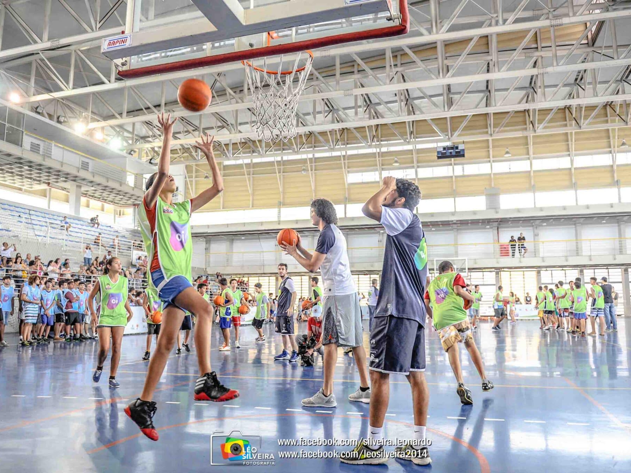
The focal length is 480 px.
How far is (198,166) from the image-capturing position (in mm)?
35117

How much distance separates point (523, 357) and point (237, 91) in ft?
67.6

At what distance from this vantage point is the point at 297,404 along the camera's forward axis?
17.7 ft

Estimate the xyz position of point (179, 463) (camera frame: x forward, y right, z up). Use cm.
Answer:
(344, -97, -163)

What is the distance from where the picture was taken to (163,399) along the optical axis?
5635 millimetres

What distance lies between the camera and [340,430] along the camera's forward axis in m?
4.33

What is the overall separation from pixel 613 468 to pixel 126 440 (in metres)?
3.75

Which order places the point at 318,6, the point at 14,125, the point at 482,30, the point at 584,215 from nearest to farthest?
the point at 318,6, the point at 482,30, the point at 14,125, the point at 584,215

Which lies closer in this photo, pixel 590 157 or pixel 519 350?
pixel 519 350

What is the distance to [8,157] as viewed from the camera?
21904 mm

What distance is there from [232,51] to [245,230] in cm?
2714

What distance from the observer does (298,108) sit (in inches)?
1066

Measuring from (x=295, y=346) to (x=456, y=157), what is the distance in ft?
61.6

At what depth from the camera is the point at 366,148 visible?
26.9 metres

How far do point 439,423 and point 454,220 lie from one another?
26.1 metres

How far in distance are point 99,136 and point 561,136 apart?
26.8m

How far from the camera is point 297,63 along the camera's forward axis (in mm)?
9871

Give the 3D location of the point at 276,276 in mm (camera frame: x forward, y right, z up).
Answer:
(34060, -2734, -2835)

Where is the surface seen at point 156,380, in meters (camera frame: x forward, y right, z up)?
(3.50, -1.16, -1.05)

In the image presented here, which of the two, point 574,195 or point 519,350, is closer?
point 519,350

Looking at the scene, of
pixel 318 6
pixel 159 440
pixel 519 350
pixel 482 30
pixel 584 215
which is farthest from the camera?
pixel 584 215

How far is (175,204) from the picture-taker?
12.9 ft
